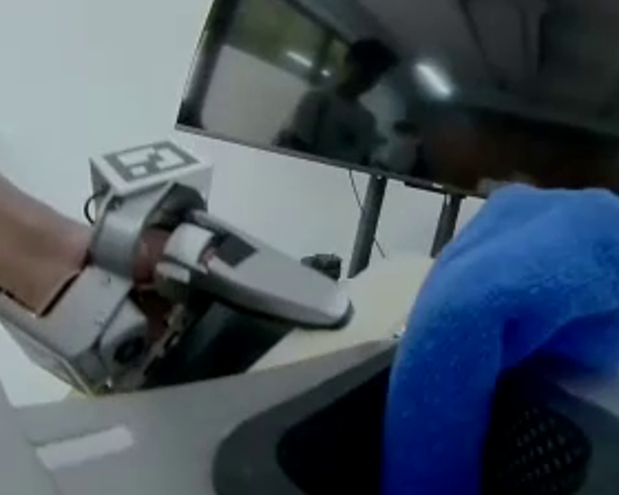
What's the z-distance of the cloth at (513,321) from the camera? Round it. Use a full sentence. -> The distance from the camera to the cloth at (513,321) is 7 centimetres.
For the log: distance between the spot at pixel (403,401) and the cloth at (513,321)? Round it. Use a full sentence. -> The 3D distance between the spot at pixel (403,401) and the cloth at (513,321) comes to 4 centimetres.
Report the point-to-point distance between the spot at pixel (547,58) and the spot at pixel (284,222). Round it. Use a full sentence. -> The vector from the spot at pixel (547,58) to the spot at pixel (284,222) has a length of 96 centimetres.
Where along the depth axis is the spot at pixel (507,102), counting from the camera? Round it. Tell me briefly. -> The depth of the spot at pixel (507,102) is 59 centimetres.
